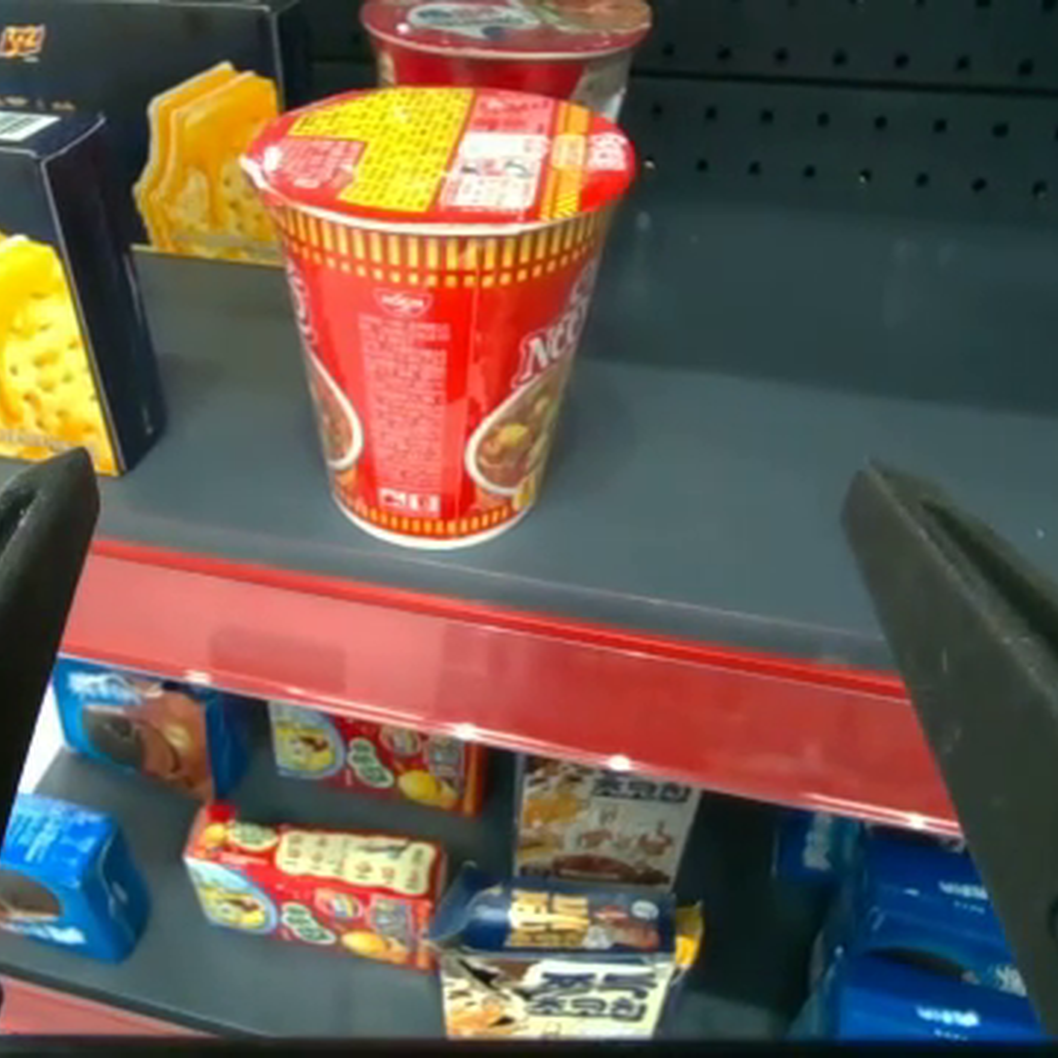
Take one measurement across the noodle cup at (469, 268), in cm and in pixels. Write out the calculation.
Real span ≈ 11.8 cm
Endpoints: (421, 88), (531, 497)
Apparent span = √((531 - 421)² + (497 - 88)²) = 424 px
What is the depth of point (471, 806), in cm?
63.9
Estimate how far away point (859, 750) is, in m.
0.254
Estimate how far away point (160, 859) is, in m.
0.627
